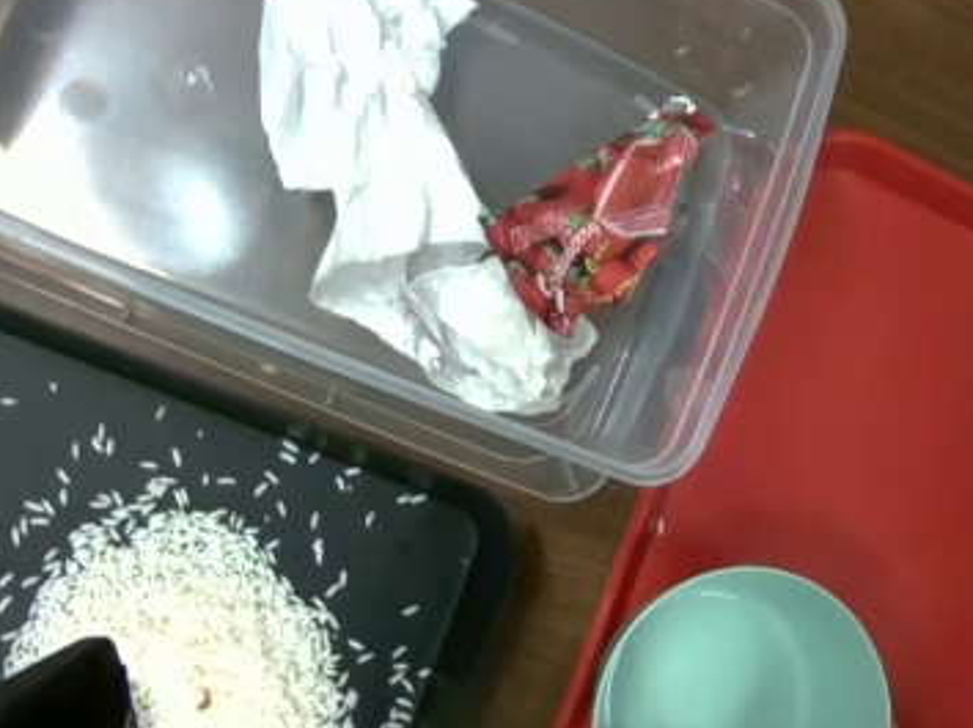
Camera's view: is leftward or rightward the way to push the red wrapper so it ends up touching the white tissue?
Leftward.
Horizontally speaking, is the red wrapper between the white tissue and the left edge of the image?
No.
